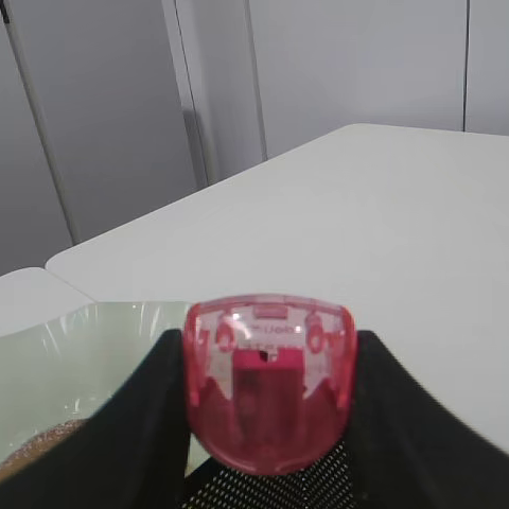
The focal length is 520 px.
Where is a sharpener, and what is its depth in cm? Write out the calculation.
Location: (268, 383)
Edges: (269, 295), (269, 474)
Apparent size = 474 - 295 = 179 px
Physical size ≈ 4.0 cm
Distance from the camera = focal length · physical size / apparent size = 520 · 4.0 / 179 = 11.6 cm
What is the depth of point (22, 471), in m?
0.068
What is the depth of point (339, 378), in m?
0.111
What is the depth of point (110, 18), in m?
1.022
